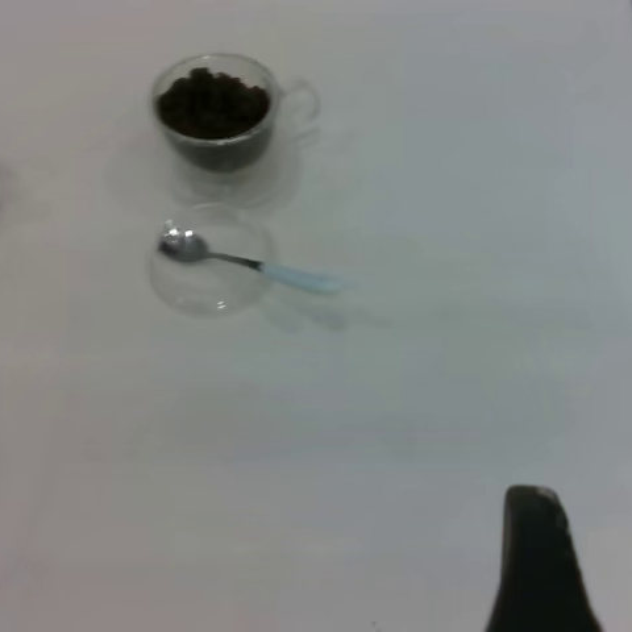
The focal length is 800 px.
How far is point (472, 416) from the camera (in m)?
0.502
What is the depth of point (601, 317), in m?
0.543
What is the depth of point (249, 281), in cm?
54.5
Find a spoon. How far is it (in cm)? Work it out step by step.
Pixel: (181, 244)
Opposite edges: (159, 236), (329, 294)
Size in pixels = sqrt((329 - 159)^2 + (294 - 236)^2) = 180 px
Real size: about 12.6 cm
Depth = focal length * real size / size in pixels = 800 * 12.6 / 180 = 56.0 cm
